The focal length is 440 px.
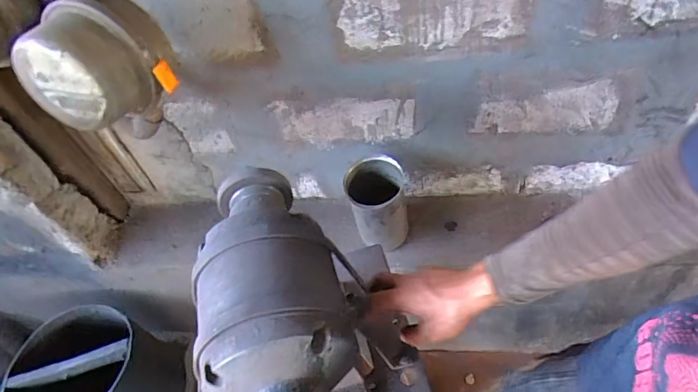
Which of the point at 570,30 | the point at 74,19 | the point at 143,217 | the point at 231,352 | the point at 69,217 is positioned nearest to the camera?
the point at 231,352

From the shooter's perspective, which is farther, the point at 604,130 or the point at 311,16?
the point at 604,130

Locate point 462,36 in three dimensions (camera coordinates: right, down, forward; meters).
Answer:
(0.205, -0.284, 0.783)

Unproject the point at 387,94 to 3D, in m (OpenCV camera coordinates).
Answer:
(0.080, -0.205, 0.896)

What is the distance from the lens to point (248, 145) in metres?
1.042

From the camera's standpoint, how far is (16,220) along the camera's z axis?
3.388ft

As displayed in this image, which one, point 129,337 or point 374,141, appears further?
point 129,337

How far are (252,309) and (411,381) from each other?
0.274 metres

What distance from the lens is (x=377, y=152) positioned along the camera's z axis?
101.5 cm

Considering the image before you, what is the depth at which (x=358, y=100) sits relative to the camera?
0.915 m

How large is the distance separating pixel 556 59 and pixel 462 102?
18.8 cm

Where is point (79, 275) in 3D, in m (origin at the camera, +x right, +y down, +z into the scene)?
(-0.688, 0.205, 1.189)

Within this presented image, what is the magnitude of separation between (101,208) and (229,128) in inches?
17.16

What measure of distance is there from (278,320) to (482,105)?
0.652 m

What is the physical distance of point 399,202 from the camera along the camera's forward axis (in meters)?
0.908

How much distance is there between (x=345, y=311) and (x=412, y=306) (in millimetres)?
85

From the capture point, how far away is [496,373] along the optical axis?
4.395 ft

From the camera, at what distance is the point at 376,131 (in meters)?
0.973

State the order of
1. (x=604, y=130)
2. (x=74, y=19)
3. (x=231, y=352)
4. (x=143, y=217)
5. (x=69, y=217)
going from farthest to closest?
(x=143, y=217)
(x=69, y=217)
(x=604, y=130)
(x=74, y=19)
(x=231, y=352)

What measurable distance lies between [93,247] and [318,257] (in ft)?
2.908

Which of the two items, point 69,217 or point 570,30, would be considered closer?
point 570,30

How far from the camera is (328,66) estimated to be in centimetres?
86.1

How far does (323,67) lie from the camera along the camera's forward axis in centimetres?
86.6
